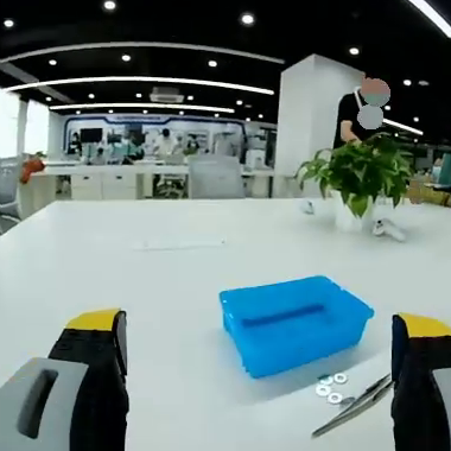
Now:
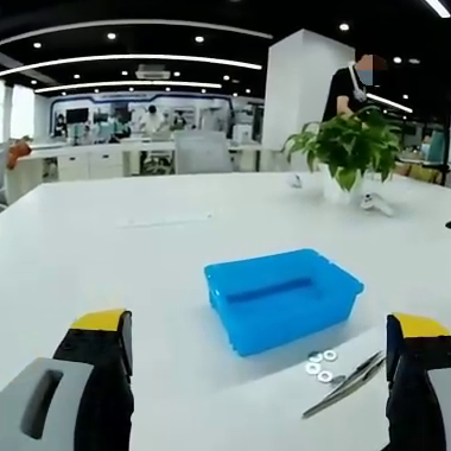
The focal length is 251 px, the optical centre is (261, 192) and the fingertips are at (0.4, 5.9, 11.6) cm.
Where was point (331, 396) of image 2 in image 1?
[341, 416]
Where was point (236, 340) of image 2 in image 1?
[250, 362]
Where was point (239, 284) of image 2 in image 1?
[253, 309]
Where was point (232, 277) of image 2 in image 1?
[246, 302]
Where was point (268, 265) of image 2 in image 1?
[282, 291]
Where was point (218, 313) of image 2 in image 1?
[232, 337]
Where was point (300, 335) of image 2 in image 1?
[312, 358]
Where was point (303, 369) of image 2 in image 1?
[313, 391]
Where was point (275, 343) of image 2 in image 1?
[288, 366]
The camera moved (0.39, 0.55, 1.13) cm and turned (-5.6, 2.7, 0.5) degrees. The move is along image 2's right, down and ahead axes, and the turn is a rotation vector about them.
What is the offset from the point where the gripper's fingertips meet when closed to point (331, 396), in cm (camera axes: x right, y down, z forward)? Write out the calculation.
In image 1: (341, 416)
Lens distortion: too large to triangulate
Depth ≈ 17.0 cm
Right of the camera ≈ 6.5 cm
Down from the camera ≈ 19.0 cm
Offset = (right, down, depth) - fingertips = (6.5, 19.0, 17.0) - (0.4, 5.9, 11.6) = (6.1, 13.1, 5.4) cm
Between the fingers? no
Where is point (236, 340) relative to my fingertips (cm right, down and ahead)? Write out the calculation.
In image 1: (250, 362)
Lens distortion: too large to triangulate
Depth ≈ 21.3 cm
Right of the camera ≈ -2.4 cm
Down from the camera ≈ 14.3 cm
Offset = (right, down, depth) - fingertips = (-2.4, 14.3, 21.3) - (0.4, 5.9, 11.6) = (-2.8, 8.4, 9.7) cm
Between the fingers? no
